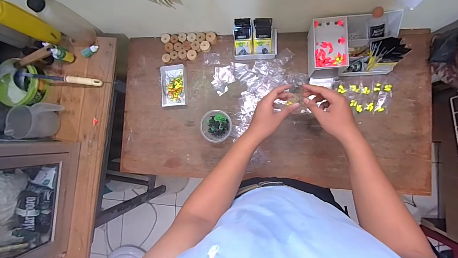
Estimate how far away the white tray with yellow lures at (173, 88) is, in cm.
76.9
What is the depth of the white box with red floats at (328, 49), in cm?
65.8
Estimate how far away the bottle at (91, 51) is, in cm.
74.5
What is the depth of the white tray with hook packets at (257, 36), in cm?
70.1
